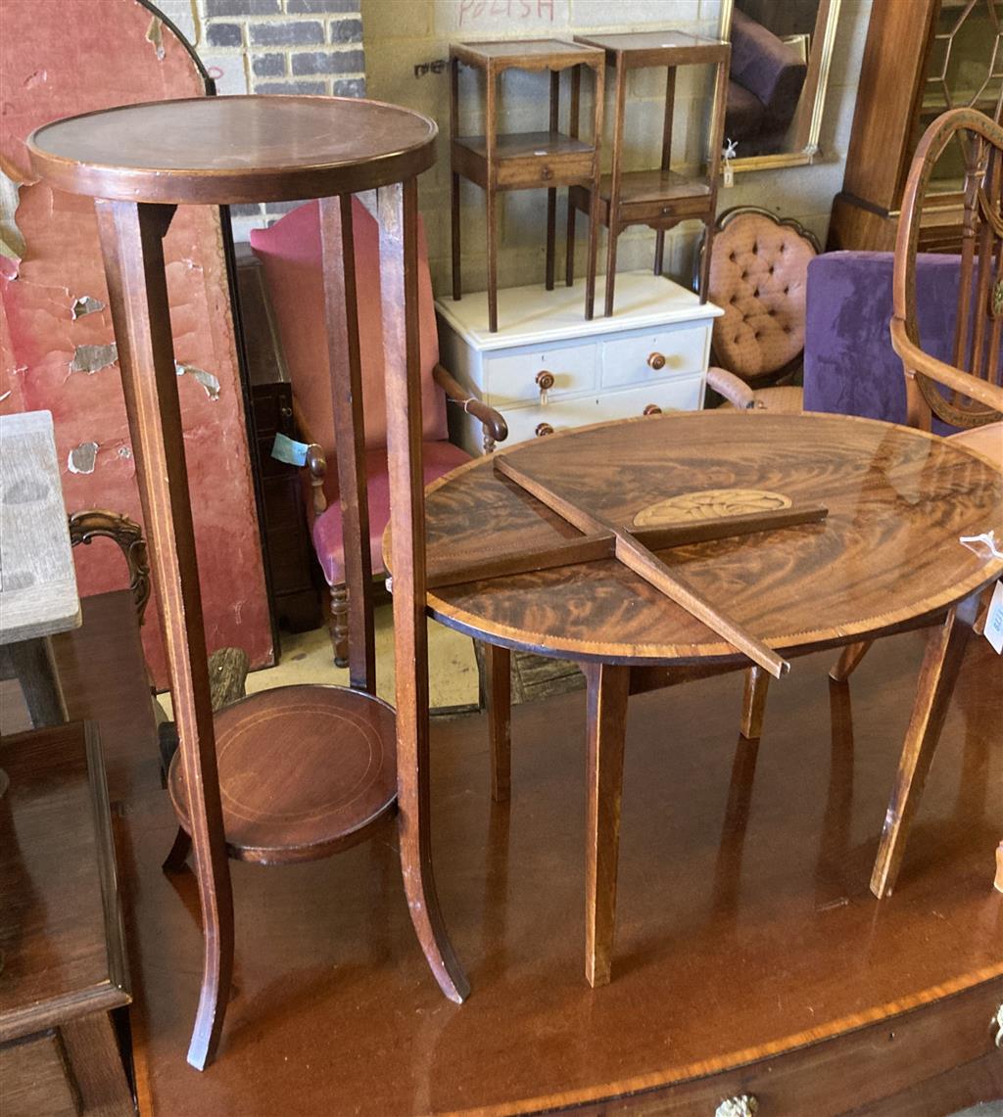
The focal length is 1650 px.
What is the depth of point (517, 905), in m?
2.95
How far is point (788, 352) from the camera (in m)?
5.28
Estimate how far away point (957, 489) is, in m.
2.95
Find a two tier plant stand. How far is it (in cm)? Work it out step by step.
Pixel: (526, 149)
Edge pixels: (495, 332), (530, 41)
Span in the image = √((530 − 495)² + (332 − 41)²) = 293 px
Real span ≈ 79.0 cm
Depth = focal length × real span / span in the image = 1650 × 79.0 / 293 = 444.9 cm
